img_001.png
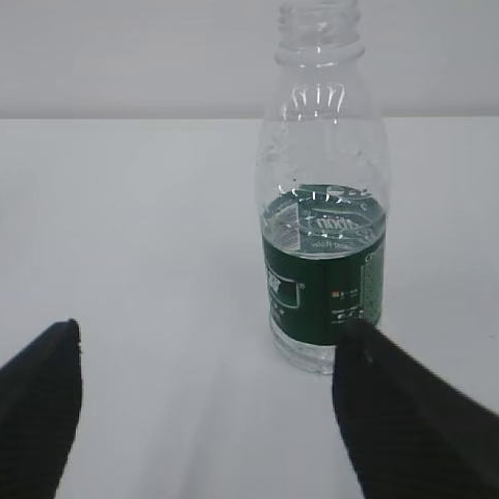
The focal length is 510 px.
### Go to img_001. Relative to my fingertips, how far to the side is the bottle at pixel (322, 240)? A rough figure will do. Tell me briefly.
Something like 52 mm to the right.

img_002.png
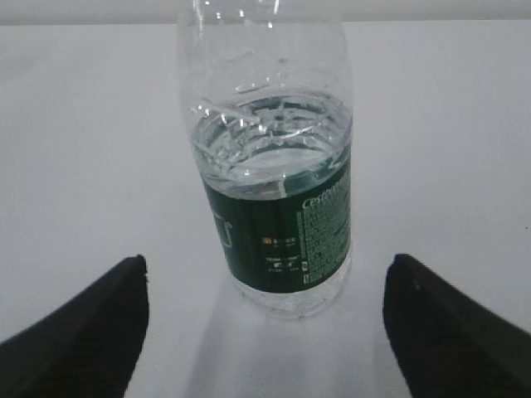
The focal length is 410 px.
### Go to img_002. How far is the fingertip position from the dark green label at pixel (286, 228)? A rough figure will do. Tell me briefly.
My estimate: 26 mm.

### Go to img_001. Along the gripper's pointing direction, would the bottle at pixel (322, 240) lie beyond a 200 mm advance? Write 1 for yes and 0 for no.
0

